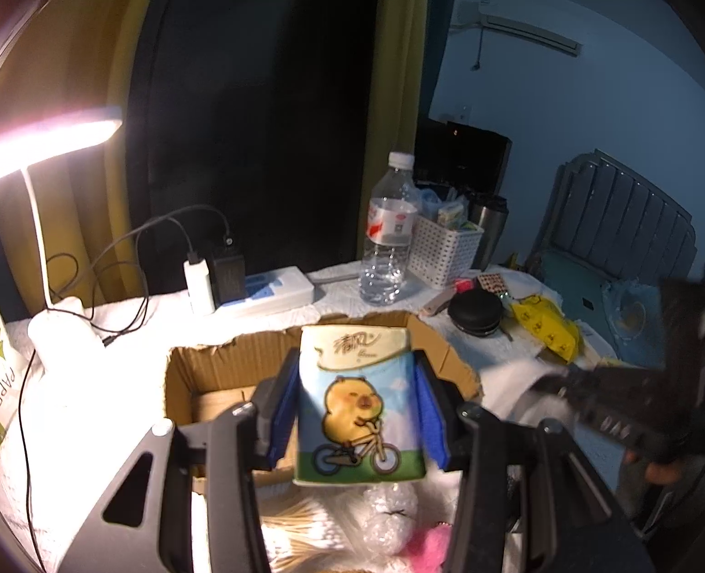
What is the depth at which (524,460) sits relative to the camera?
60mm

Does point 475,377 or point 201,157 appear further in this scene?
point 201,157

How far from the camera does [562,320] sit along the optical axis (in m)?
0.364

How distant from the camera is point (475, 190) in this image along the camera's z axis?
1610mm

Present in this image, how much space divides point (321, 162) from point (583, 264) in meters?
1.989

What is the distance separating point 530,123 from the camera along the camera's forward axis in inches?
56.96

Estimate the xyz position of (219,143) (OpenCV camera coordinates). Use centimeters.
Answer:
(-35.2, -37.8, 61.0)

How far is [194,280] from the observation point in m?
0.289

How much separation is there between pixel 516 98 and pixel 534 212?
2.869 ft

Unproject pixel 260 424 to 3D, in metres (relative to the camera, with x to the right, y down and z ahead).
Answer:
(-0.027, 0.041, 0.072)

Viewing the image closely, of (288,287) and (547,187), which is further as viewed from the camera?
(547,187)

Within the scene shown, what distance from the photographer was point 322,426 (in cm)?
9.2

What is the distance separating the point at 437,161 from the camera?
163.5cm

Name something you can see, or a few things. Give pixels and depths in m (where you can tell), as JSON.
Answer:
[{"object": "lit desk lamp", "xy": [51, 138]}, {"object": "power strip", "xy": [266, 294], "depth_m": 0.373}, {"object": "white basket", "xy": [444, 248], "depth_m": 0.453}, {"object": "water bottle", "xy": [389, 239]}, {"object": "open cardboard box", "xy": [211, 371], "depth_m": 0.239}, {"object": "soft tissue pack", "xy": [357, 412], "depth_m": 0.095}]

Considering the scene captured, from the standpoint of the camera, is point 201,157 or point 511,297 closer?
point 511,297

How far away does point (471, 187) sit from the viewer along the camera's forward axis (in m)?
1.614

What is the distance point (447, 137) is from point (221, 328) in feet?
5.915

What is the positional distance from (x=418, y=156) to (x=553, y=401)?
1596mm
